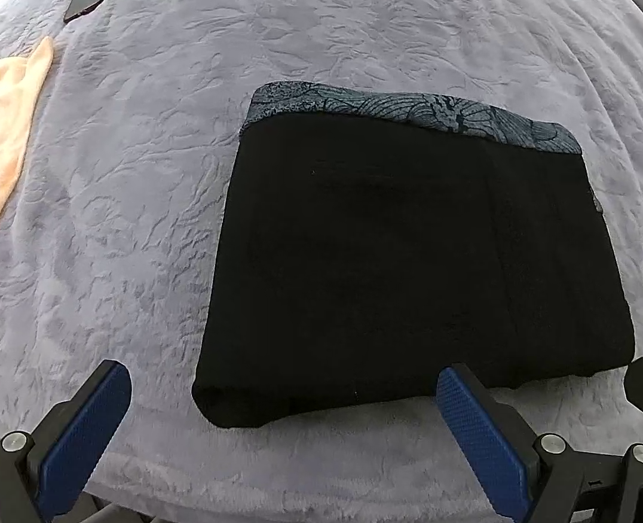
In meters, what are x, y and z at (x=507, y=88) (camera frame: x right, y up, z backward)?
(0.179, 0.158, -0.285)

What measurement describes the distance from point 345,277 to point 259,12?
0.292 metres

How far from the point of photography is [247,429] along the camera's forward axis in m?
0.207

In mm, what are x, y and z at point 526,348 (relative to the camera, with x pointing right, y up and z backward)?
(117, -49, -179)

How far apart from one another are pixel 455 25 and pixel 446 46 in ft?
0.133

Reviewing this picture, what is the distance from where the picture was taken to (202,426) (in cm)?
20.7

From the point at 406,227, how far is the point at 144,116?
239 millimetres

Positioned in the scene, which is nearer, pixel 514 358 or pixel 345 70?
pixel 514 358

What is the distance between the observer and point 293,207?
19.5 cm

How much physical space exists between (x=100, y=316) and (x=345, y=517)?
21.9cm

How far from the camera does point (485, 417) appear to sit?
0.083 m

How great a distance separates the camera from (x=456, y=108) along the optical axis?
0.724 feet

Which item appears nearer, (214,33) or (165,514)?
(165,514)

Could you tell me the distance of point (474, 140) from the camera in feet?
0.712

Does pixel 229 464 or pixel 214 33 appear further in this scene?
pixel 214 33

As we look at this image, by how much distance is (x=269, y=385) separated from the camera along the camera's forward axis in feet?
0.559

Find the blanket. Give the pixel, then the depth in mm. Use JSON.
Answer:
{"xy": [278, 28], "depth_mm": 298}

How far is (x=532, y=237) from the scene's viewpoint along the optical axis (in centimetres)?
19.9
